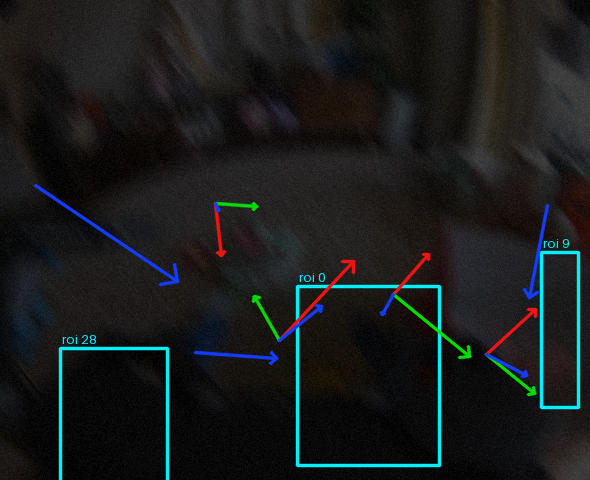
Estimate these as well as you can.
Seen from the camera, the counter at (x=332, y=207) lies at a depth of 0.468 m.
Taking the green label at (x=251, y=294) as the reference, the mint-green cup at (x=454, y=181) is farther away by 0.060 m.
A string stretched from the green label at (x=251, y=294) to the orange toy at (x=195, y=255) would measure 0.119 m.
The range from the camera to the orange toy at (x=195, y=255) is 0.393 m.
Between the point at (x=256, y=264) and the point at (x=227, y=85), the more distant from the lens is the point at (x=227, y=85).
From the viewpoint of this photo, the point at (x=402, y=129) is 1.612 m away.
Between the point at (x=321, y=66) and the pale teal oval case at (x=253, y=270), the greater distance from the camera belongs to the point at (x=321, y=66).
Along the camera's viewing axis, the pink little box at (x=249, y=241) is 0.369 m out.
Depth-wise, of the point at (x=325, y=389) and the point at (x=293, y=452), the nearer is the point at (x=293, y=452).
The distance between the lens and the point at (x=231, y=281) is 0.344 m.
